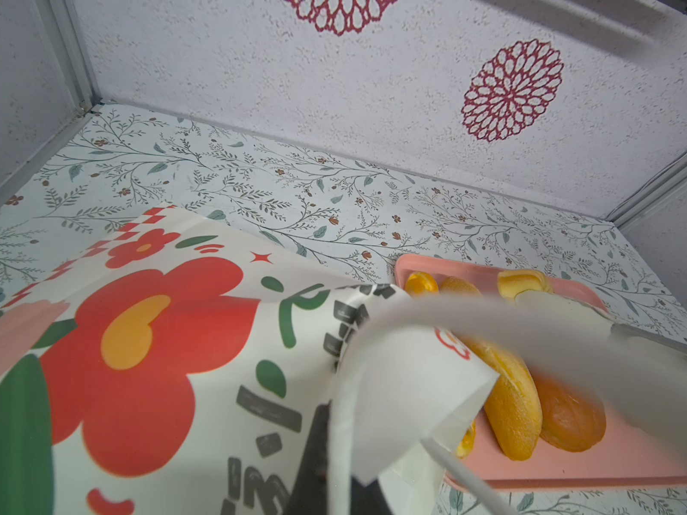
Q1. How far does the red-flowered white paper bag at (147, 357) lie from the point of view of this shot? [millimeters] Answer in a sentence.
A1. Along the camera's viewing axis, the red-flowered white paper bag at (147, 357) is 121 mm out.

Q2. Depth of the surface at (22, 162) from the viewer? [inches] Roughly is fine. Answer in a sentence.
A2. In camera coordinates, the surface at (22, 162) has a depth of 16 in.

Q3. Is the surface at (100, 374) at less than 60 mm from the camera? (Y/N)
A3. N

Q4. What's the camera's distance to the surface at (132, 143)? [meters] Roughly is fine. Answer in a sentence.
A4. The camera is separated from the surface at (132, 143) by 0.43 m.

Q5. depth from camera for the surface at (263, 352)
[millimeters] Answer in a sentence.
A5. The distance from the camera to the surface at (263, 352) is 121 mm.

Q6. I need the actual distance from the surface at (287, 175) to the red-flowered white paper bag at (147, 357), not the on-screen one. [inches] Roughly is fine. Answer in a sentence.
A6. The surface at (287, 175) and the red-flowered white paper bag at (147, 357) sit about 16 in from each other.

